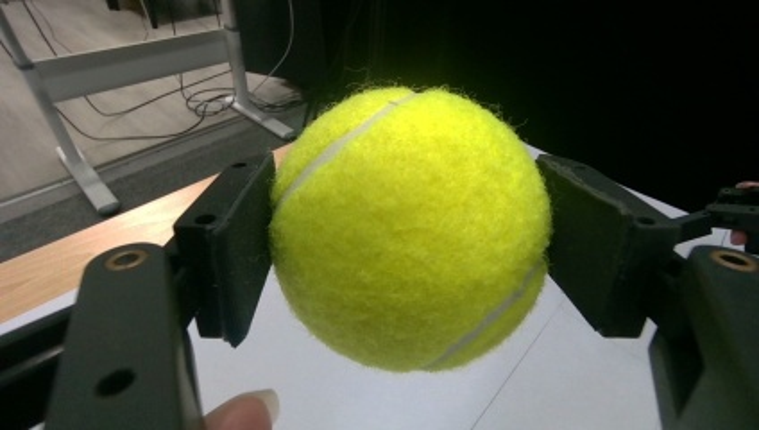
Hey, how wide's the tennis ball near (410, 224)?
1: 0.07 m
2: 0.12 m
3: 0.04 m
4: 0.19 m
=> 1
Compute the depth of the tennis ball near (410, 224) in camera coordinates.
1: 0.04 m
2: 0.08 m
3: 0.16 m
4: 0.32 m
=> 2
